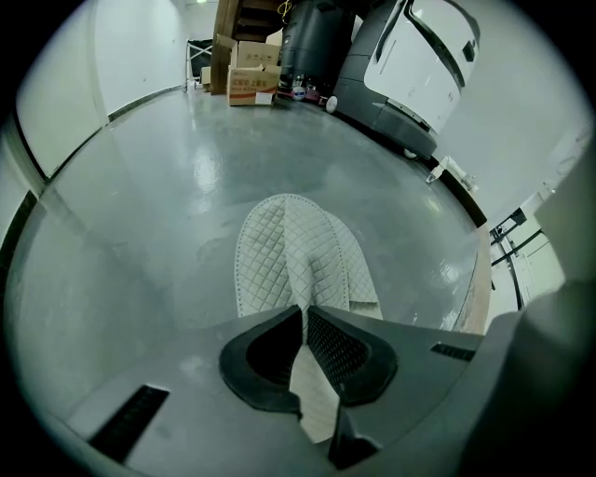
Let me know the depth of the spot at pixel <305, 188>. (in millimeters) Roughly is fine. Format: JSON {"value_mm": 270}
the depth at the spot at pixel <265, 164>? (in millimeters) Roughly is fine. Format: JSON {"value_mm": 290}
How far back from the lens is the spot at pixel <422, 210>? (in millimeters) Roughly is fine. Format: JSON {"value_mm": 366}
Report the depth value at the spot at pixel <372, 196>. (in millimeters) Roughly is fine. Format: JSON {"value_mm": 316}
